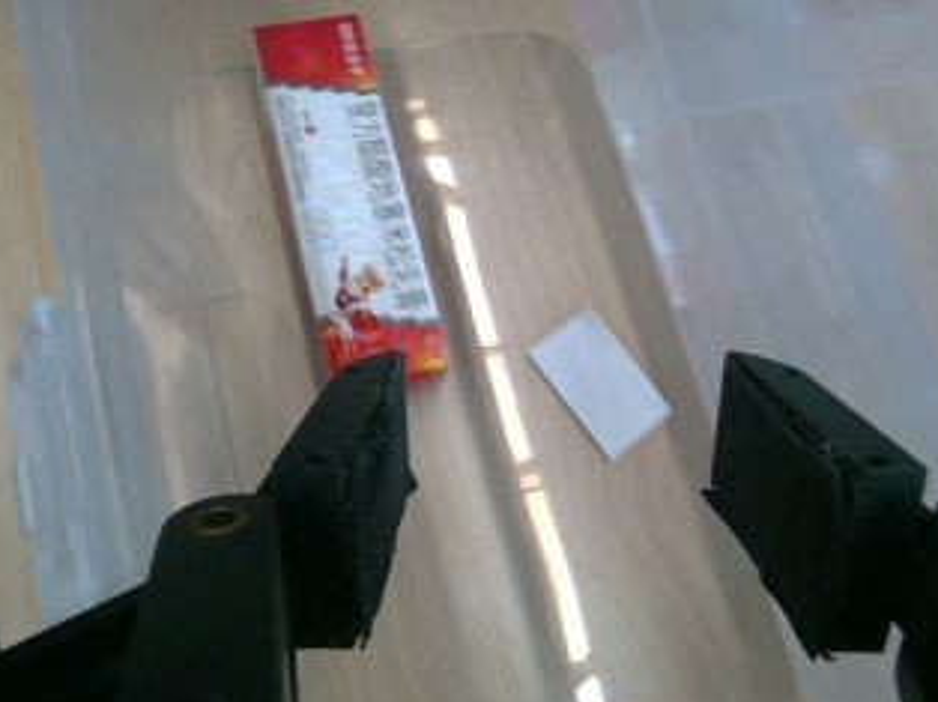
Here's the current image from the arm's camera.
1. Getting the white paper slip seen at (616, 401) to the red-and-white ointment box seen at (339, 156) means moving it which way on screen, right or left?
left
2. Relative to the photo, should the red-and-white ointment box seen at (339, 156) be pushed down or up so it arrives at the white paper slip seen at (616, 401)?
down
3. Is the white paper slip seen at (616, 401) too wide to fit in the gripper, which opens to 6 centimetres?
No
